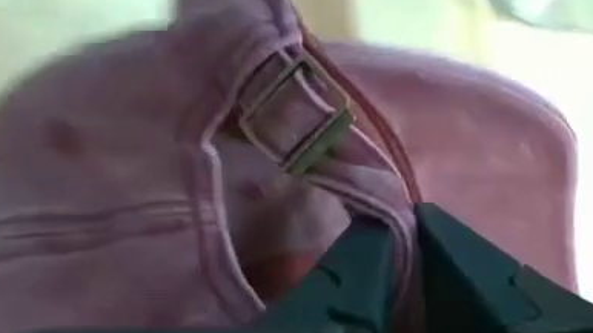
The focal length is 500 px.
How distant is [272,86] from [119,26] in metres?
0.14

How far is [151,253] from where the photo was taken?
12.1 centimetres

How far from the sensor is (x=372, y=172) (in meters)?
0.10

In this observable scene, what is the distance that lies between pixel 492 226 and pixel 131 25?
17.5 cm

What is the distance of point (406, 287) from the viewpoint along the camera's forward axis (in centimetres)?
9.4

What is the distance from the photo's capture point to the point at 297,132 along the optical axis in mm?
108

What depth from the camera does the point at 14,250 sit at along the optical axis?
128 mm

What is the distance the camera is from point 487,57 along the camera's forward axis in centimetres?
24.9

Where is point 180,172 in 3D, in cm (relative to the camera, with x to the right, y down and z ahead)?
(-2.7, 0.1, 12.1)

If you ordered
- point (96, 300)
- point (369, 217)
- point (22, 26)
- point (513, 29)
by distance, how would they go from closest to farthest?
point (369, 217), point (96, 300), point (22, 26), point (513, 29)

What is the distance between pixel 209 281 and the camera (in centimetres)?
11.6

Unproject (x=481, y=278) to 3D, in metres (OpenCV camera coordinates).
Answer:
(0.026, 0.016, 0.069)

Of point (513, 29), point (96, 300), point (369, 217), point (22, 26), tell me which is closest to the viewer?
point (369, 217)

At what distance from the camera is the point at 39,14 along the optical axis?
0.22 metres

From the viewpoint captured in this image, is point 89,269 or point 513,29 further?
point 513,29

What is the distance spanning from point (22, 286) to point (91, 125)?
40 millimetres

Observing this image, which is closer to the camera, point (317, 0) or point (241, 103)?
point (241, 103)

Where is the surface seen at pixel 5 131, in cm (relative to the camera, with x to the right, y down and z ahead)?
(-7.3, -0.9, 13.5)

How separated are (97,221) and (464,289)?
0.293ft

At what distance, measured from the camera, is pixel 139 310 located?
0.390ft

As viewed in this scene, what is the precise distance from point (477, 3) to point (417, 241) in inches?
8.21

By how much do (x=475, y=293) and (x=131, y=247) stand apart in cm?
8.4

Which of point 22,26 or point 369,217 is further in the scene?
point 22,26
